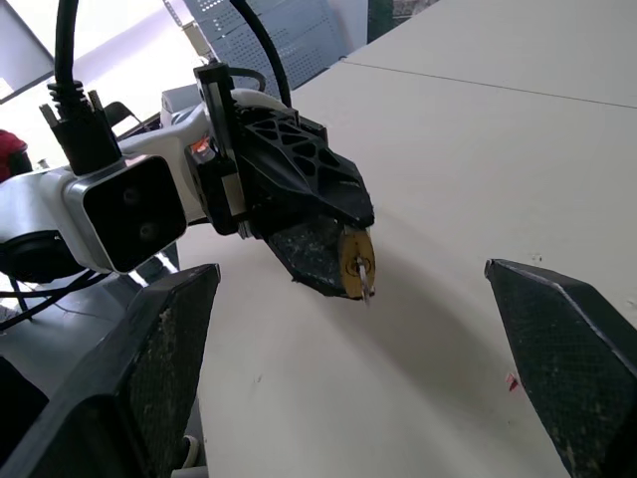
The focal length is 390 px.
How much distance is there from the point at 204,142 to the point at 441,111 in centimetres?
31.8

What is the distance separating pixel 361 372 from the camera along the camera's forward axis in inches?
8.85

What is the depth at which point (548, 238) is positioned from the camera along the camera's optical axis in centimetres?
23.5

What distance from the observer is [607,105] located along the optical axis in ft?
0.99

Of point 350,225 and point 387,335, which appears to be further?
point 387,335

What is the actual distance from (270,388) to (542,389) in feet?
0.64

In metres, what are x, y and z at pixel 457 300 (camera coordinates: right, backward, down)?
(0.085, -0.232, 0.036)

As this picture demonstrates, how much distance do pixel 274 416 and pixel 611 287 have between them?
0.638ft

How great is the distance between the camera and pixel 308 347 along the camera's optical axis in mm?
256

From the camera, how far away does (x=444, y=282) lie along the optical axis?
245 millimetres

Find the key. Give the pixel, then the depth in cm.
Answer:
(364,276), 12.5 cm

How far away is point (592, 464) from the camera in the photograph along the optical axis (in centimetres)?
6.3

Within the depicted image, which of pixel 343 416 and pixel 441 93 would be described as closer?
pixel 343 416

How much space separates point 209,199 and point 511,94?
1.107ft

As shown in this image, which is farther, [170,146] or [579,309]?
[170,146]

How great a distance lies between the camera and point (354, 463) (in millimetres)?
188

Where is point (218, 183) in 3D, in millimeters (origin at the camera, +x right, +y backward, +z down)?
(-41, -168, -24)

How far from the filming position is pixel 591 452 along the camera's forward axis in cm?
6.3
